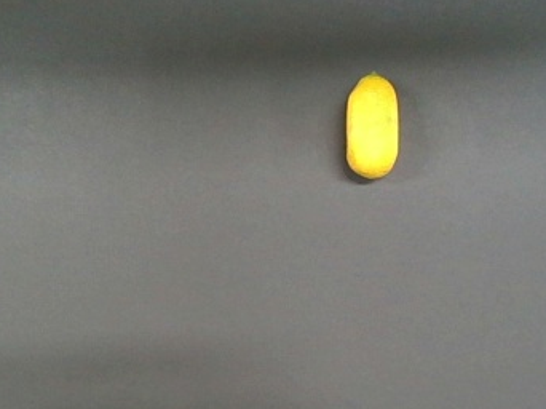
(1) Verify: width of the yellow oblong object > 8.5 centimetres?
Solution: No.
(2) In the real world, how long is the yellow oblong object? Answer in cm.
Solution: 8.6
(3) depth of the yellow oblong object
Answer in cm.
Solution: 51.2
